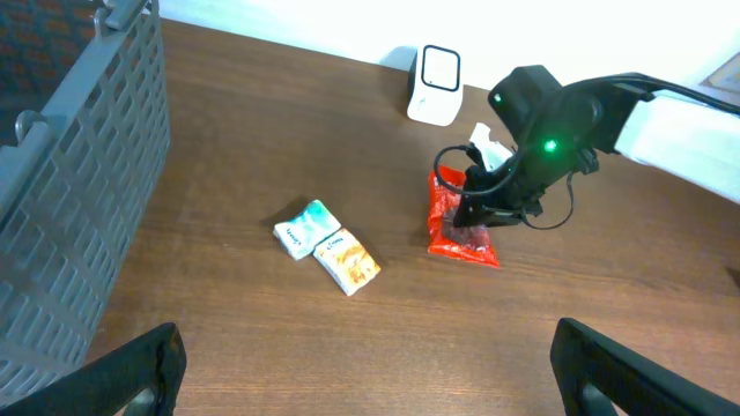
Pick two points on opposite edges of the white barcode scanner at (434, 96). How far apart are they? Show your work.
Actual size ≈ 13.6 cm
Endpoints: (434, 124), (436, 46)
Size in pixels = √((436 - 434)² + (124 - 46)²) = 78 px
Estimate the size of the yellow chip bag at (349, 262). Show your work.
Actual size ≈ 7.6 cm
Endpoints: (328, 238), (366, 283)
Size in pixels = √((366 - 328)² + (283 - 238)²) = 59 px
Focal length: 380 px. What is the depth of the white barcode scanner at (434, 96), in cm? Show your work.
Distance = focal length × actual size / size in pixels = 380 × 13.6 / 78 = 66.3 cm
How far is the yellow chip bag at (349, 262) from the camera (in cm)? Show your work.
Distance = focal length × actual size / size in pixels = 380 × 7.6 / 59 = 48.9 cm
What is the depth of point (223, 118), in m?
0.582
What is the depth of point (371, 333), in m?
0.473
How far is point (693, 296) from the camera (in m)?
0.647
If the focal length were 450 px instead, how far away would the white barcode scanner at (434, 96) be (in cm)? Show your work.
Distance = focal length × actual size / size in pixels = 450 × 13.6 / 78 = 78.5 cm
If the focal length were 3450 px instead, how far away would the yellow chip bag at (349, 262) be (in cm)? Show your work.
Distance = focal length × actual size / size in pixels = 3450 × 7.6 / 59 = 444.4 cm
